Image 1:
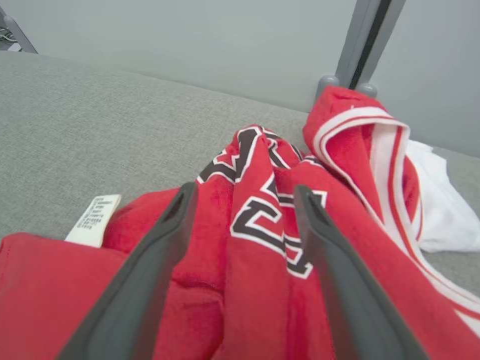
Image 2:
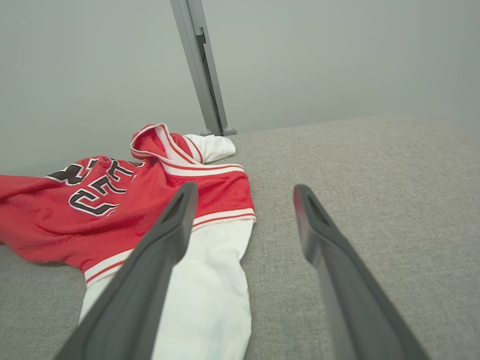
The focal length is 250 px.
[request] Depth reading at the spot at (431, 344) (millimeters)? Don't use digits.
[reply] One hundred forty-four millimetres.
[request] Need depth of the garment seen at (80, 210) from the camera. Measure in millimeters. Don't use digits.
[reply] Two hundred fifty-three millimetres.
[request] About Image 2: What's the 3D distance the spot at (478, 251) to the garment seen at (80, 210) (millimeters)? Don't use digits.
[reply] Three hundred sixty-two millimetres.
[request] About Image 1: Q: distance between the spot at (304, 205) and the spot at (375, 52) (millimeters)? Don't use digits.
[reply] Four hundred twenty-two millimetres.
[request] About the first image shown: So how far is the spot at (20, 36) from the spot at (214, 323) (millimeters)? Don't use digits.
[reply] One thousand twelve millimetres.
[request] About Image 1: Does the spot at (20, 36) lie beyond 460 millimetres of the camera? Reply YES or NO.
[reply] YES.
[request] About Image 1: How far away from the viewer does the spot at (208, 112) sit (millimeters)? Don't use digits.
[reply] Two hundred sixty-two millimetres.
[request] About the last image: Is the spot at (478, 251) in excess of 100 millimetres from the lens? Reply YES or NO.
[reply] YES.
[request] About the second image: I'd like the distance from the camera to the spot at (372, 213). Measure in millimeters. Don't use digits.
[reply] Two hundred twenty-seven millimetres.
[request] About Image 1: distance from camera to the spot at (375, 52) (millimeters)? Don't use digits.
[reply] Three hundred ninety-three millimetres.
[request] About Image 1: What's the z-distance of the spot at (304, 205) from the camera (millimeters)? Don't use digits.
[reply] Ninety-five millimetres.
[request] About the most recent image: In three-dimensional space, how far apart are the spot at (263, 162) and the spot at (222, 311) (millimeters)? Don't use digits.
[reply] One hundred ninety millimetres.
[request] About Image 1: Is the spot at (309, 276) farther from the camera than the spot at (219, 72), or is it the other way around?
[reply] The spot at (219, 72).
